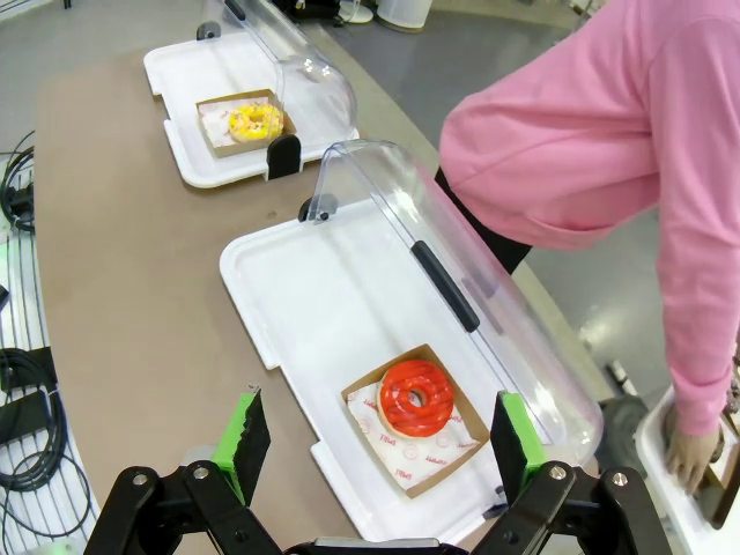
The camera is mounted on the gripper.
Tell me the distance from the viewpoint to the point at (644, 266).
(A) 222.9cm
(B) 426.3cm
(A)
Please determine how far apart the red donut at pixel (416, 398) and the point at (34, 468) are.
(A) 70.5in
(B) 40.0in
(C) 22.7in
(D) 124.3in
(C)
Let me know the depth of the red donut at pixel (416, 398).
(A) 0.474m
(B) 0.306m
(A)
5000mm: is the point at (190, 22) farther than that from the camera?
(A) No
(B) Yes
(A)
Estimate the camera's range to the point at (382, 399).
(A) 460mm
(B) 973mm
(A)
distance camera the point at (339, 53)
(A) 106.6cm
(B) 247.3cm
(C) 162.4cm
(B)
